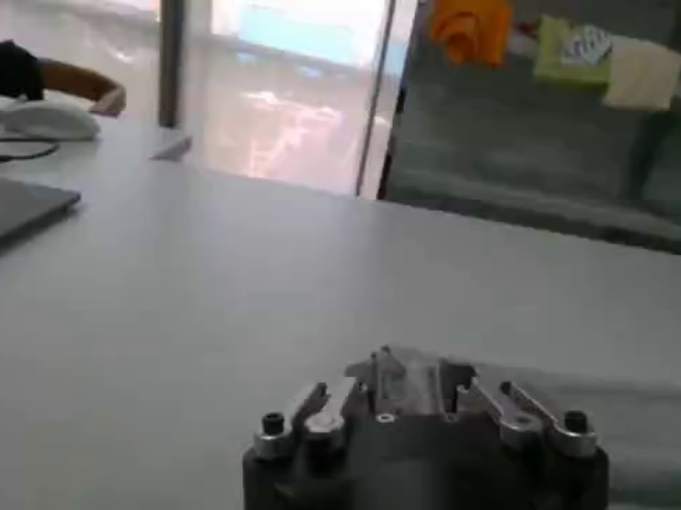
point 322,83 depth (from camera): 64.0in
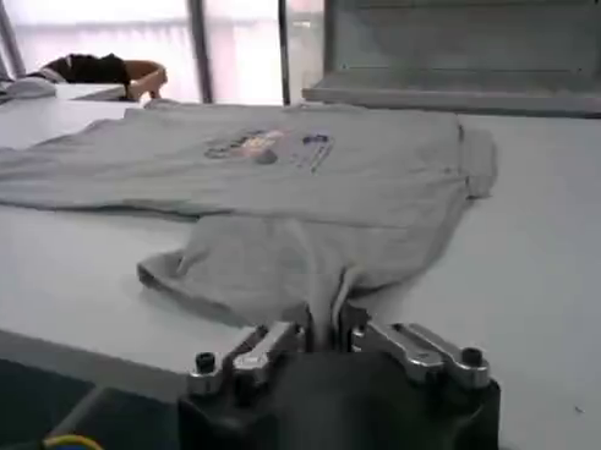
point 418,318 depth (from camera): 8.8in
